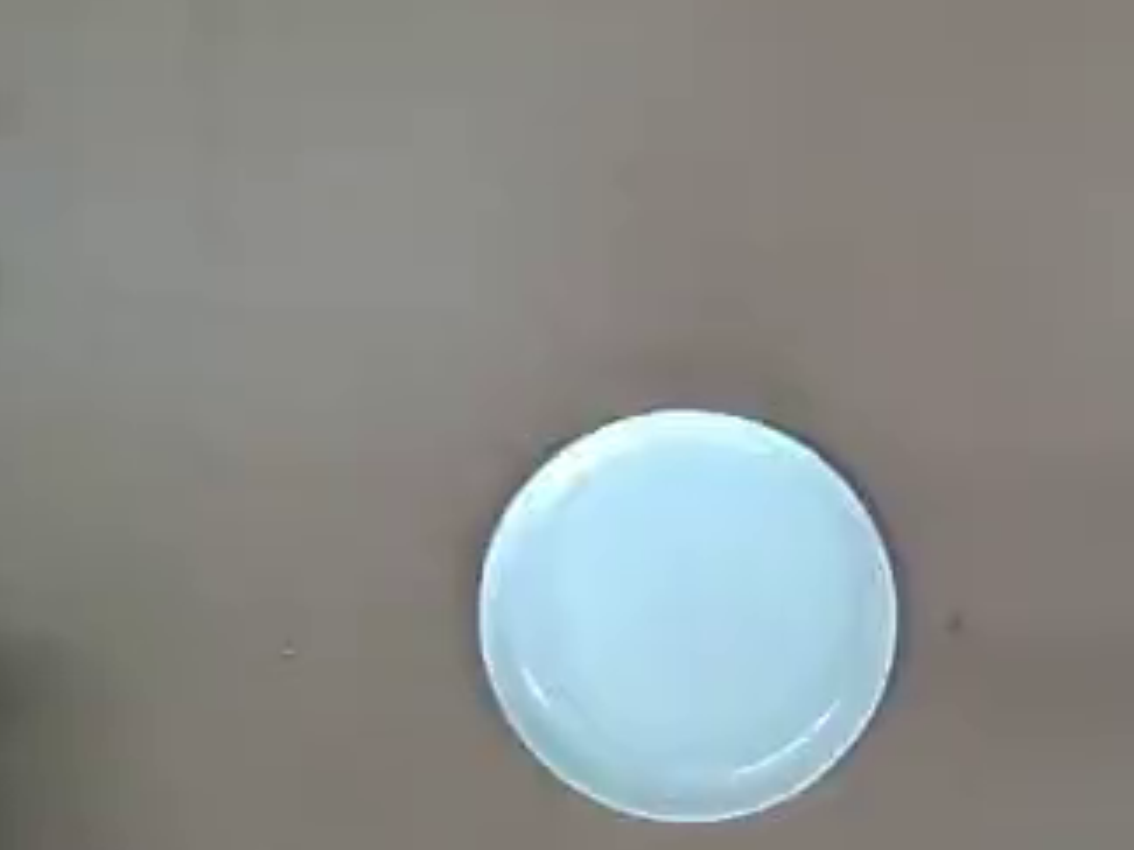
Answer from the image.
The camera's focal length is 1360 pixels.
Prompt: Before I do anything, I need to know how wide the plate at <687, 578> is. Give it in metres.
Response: Just about 0.184 m.

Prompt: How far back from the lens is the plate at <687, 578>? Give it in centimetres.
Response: It's 61.0 cm away.

